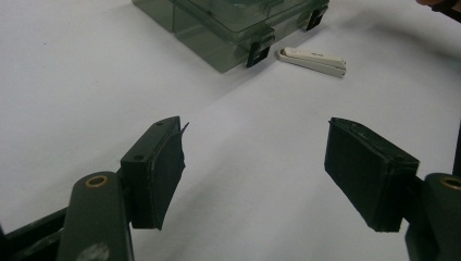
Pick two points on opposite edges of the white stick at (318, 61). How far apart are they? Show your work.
True span ≈ 7.2 cm
Edges: (278, 50), (346, 70)
Span in pixels = √((346 − 278)² + (70 − 50)²) = 71 px
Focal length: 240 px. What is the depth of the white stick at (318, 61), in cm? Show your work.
Distance from the camera = focal length × true span ÷ span in pixels = 240 × 7.2 ÷ 71 = 24.3 cm
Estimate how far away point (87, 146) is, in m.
0.14
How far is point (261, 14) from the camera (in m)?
0.19
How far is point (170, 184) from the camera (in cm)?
8.7
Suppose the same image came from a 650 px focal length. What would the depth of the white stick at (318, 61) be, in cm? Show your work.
Distance from the camera = focal length × true span ÷ span in pixels = 650 × 7.2 ÷ 71 = 65.9 cm
